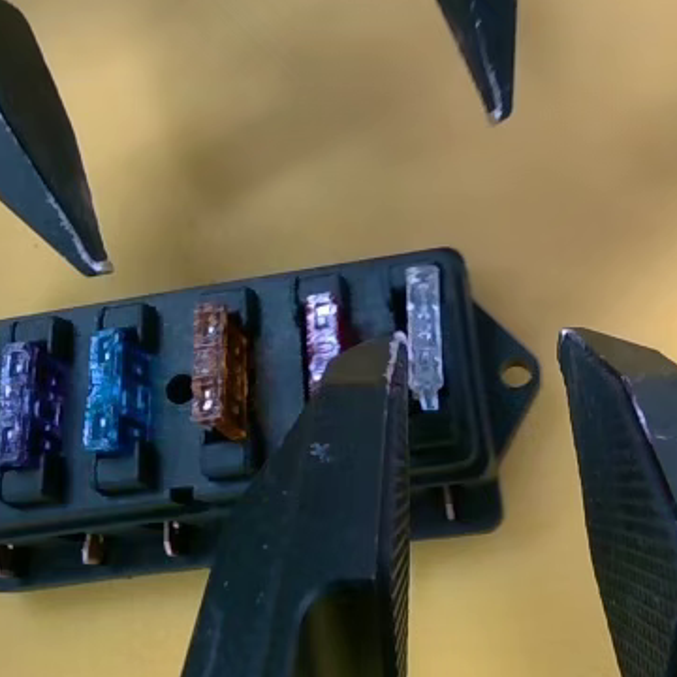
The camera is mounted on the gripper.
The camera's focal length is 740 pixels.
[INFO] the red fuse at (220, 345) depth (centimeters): 11.5
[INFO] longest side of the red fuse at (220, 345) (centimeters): 2.0
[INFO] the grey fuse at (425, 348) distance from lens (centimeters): 11.2
